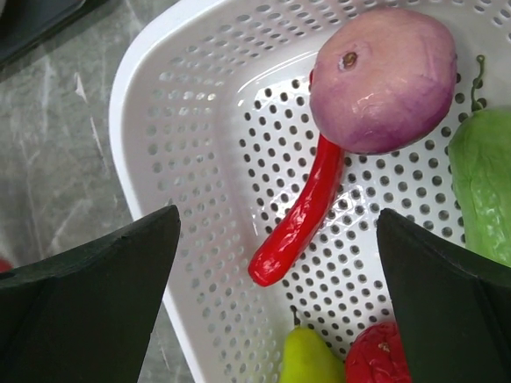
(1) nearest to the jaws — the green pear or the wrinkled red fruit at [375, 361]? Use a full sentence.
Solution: Between the wrinkled red fruit at [375, 361] and the green pear, the end-of-arm tool is nearest to the wrinkled red fruit.
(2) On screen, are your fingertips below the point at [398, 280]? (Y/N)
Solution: N.
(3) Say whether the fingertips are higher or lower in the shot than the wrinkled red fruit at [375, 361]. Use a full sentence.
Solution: In the shot, the fingertips appear higher than the wrinkled red fruit at [375, 361].
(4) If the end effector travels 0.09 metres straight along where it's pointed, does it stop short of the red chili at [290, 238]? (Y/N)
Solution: N.
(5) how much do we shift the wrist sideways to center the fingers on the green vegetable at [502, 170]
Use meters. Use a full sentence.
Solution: The lateral offset of the green vegetable at [502, 170] from the gripper fingertips is 0.111 metres right.
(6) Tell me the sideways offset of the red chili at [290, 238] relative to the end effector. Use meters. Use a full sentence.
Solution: I need to move sideways to line up with the red chili at [290, 238], and the move is 0.007 metres right.
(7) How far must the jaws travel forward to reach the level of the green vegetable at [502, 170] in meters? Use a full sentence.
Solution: Moving straight along its axis, the tool tip reaches the level of the green vegetable at [502, 170] after 0.028 metres.
